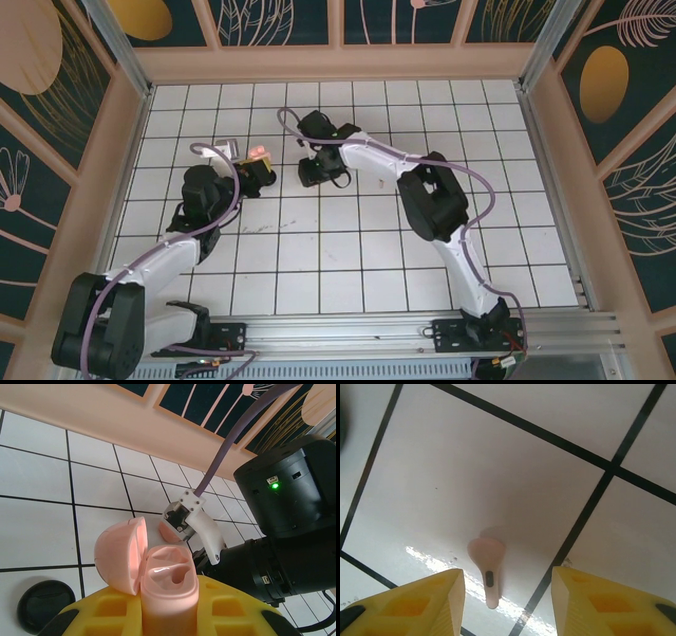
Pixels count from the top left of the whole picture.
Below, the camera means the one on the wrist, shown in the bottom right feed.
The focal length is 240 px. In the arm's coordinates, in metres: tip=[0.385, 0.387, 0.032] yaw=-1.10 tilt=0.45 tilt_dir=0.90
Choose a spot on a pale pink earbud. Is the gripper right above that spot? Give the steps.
Pale pink earbud: pixel (486, 561)
Where the gripper would land: (514, 565)
Gap right in the picture ≈ -0.011 m
Gap up in the picture ≈ 0.003 m
Picture right, in the arm's axes = (cos(yaw), sin(yaw)) = (cos(-1.10), sin(-1.10)) = (0.454, -0.891)
Picture up, in the arm's axes = (-sin(yaw), cos(yaw)) = (0.891, 0.454)
Move = gap right × picture right + gap up × picture up = -0.011 × (0.454, -0.891) + 0.003 × (0.891, 0.454) = (-0.002, 0.011) m
New position = tip + move = (0.385, 0.387) + (-0.002, 0.011) = (0.383, 0.398) m
Length of the move = √((-0.002)² + 0.011²) = 0.011 m
Lined up (within 0.02 m)? 0.011 < 0.02, so yes
